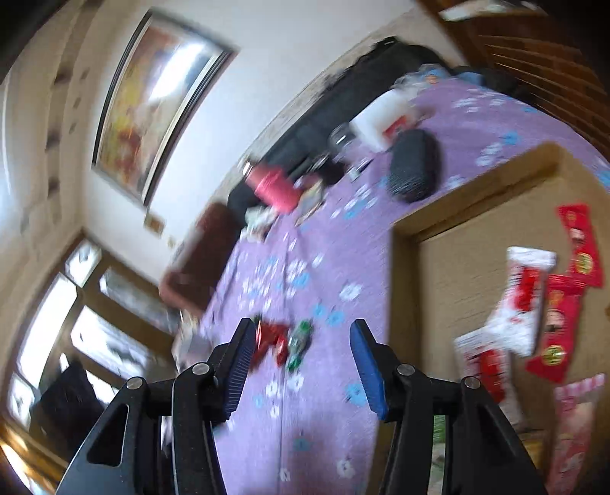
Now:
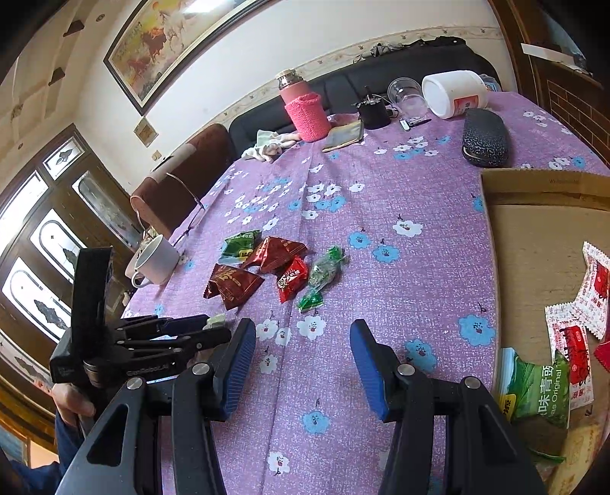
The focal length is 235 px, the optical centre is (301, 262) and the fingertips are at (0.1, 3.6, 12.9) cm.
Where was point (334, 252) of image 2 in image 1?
[303, 324]
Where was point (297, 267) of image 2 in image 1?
[282, 340]
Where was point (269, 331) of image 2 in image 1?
[273, 389]
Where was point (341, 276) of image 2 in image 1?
[311, 341]
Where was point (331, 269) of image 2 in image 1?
[302, 338]
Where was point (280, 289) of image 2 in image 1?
[276, 358]
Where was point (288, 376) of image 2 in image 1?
[285, 417]
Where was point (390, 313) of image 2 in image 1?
[339, 366]
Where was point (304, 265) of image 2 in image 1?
[287, 338]
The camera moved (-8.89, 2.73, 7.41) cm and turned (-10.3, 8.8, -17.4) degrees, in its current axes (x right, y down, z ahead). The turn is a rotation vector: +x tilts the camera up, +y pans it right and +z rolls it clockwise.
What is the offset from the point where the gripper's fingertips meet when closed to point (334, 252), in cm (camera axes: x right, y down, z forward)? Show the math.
Match in image 1: (303, 324)
Lens distortion: small
With the camera's turn undone = (303, 324) rotated by (10.3, -8.8, 17.4) degrees = (255, 274)
Shift in x = 255 − 334 = -79 px
Pixels from centre = 255 − 301 = -46 px
Depth = (focal length × move right − pixels from centre × move ahead) ÷ shift = (235 × (-8.89) − (-46) × 7.41) ÷ (-79) = (-2089.15 − (-340.86)) ÷ (-79) = -1748.29 ÷ (-79) = 22.1 cm
Right of the camera = (x − centre x) × depth ÷ focal length = (334 − 301) × 22.1 ÷ 235 = 3.1 cm
Down from the camera = (y − centre y) × depth ÷ focal length = (252 − 262) × 22.1 ÷ 235 = -0.9 cm
Offset = (right, down, depth) − fingertips = (3.1, -0.9, 22.1) − (0.1, 3.6, 12.9) = (3.0, -4.5, 9.2) cm
Would closing now pinch that exact spot? no
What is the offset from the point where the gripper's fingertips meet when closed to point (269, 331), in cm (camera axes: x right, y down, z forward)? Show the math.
Match in image 1: (273, 389)
Lens distortion: too large to triangulate
Depth by eye ≈ 20.8 cm
Right of the camera ≈ -2.9 cm
Down from the camera ≈ 6.3 cm
Offset = (right, down, depth) − fingertips = (-2.9, 6.3, 20.8) − (0.1, 3.6, 12.9) = (-3.0, 2.7, 7.9) cm
Would closing now pinch that exact spot? no
